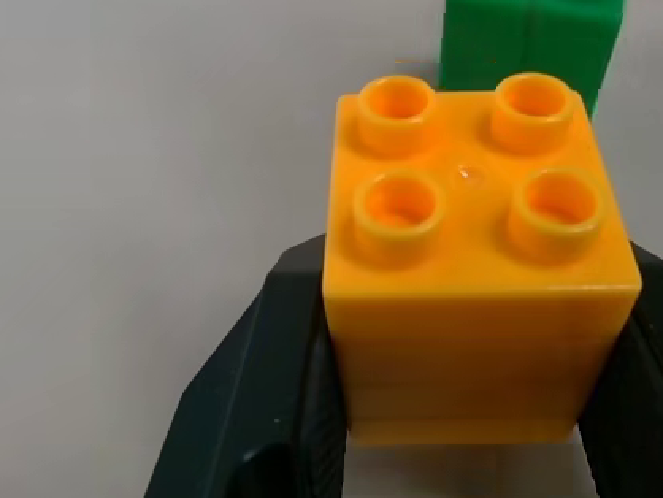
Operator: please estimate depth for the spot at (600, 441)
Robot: About 74 millimeters.
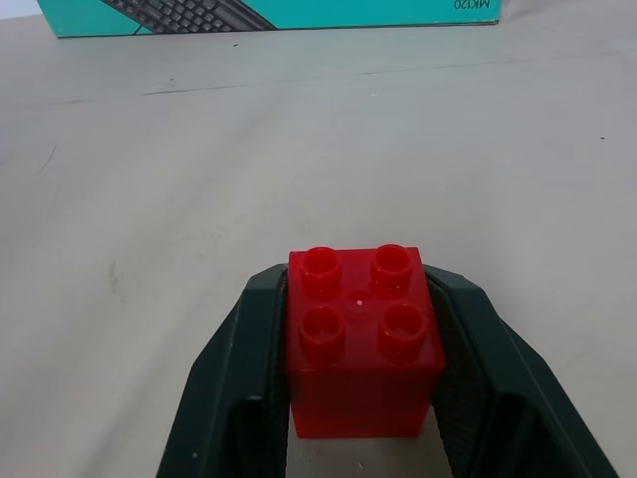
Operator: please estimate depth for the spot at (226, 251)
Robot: About 162 millimeters.
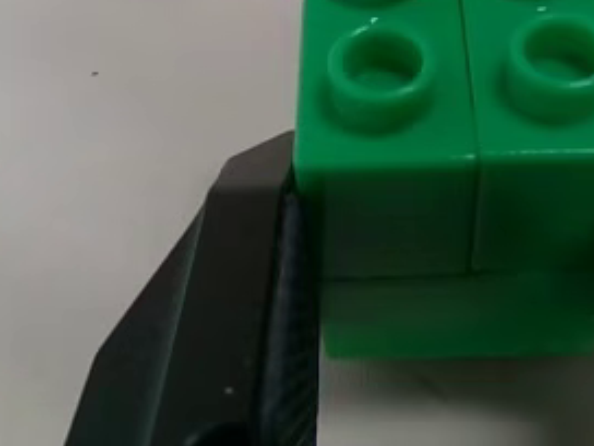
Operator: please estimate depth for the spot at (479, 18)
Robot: About 85 millimeters.
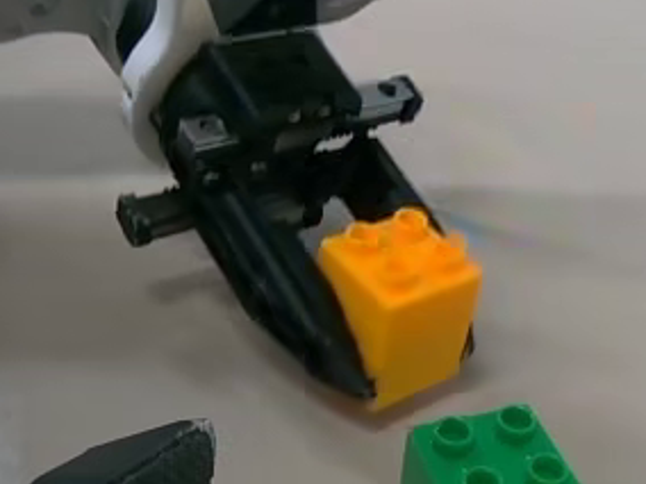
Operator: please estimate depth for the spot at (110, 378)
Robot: About 259 millimeters.
